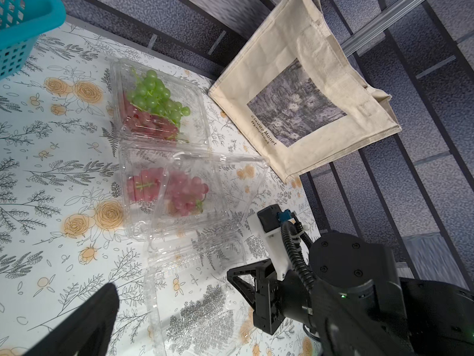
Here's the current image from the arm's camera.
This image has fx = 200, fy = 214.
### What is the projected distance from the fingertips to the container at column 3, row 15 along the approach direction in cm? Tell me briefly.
About 24.2 cm, forward only.

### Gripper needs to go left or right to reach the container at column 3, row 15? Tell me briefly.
My answer: left.

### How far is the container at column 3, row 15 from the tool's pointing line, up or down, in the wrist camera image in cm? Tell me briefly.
Move 14.3 cm up.

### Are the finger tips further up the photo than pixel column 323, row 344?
Yes.

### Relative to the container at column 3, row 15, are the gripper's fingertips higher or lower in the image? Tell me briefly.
In the image, the gripper's fingertips appear lower than the container at column 3, row 15.

